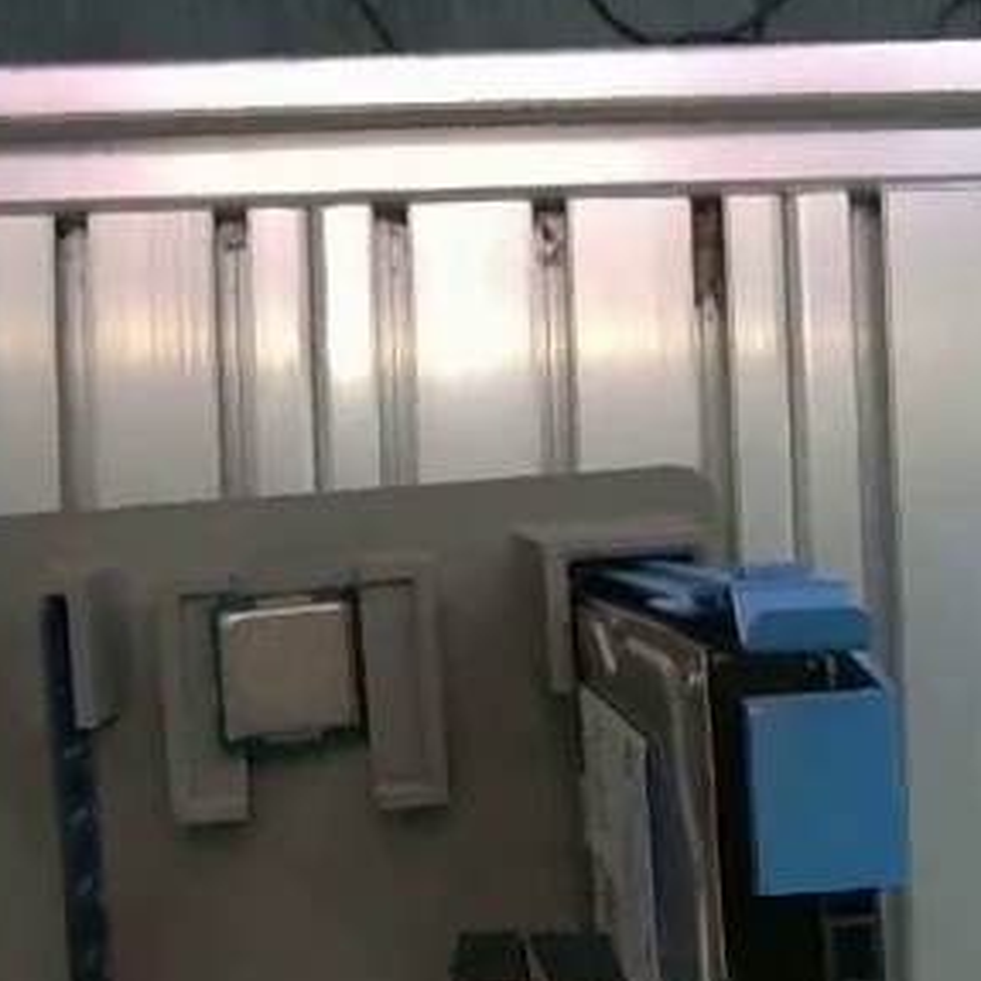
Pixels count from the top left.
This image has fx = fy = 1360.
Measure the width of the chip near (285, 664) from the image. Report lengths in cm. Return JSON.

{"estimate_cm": 3.2}

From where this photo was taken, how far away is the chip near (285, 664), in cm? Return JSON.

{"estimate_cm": 31.9}

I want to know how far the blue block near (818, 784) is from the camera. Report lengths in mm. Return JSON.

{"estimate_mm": 179}

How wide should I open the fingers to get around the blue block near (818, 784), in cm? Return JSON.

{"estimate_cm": 2.1}

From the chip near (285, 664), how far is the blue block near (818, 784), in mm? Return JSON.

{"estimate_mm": 164}

